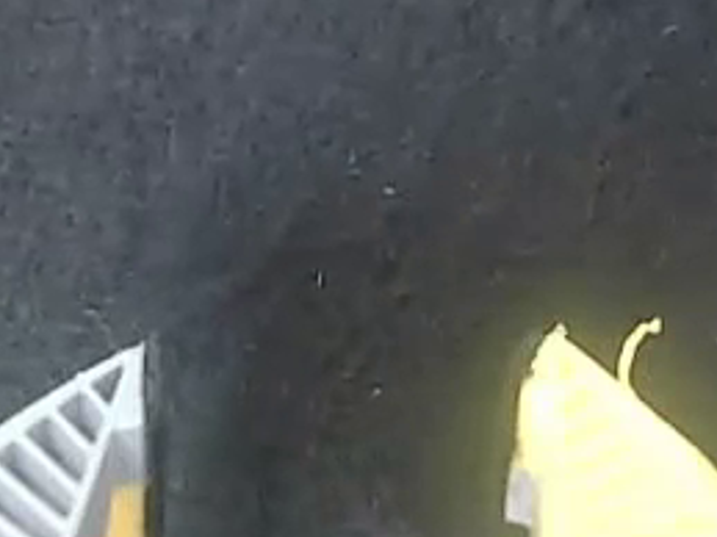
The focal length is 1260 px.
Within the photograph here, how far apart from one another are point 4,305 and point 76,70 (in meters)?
0.027

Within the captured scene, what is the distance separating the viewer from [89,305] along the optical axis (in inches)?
5.39

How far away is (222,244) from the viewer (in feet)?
0.450

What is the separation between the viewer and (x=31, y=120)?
0.438 feet

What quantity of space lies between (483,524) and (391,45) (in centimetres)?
5.4

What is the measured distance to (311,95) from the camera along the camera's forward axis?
13.6cm

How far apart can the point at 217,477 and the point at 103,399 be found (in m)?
0.031

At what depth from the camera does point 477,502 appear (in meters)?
0.143

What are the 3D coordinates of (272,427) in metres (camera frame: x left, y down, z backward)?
(0.010, 0.018, -0.140)

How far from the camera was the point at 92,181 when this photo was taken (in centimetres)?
13.5

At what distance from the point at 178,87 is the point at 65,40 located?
1.3 centimetres

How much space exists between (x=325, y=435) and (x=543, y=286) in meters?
0.029

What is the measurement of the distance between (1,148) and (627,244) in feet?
0.227

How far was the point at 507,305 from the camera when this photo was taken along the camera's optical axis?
14.0cm

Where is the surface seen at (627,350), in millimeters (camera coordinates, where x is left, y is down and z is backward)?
(-30, 9, -142)

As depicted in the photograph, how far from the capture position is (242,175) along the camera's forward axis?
0.136m

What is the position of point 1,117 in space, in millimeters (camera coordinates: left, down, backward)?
(38, -16, -133)

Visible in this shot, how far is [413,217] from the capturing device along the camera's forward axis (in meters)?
0.138
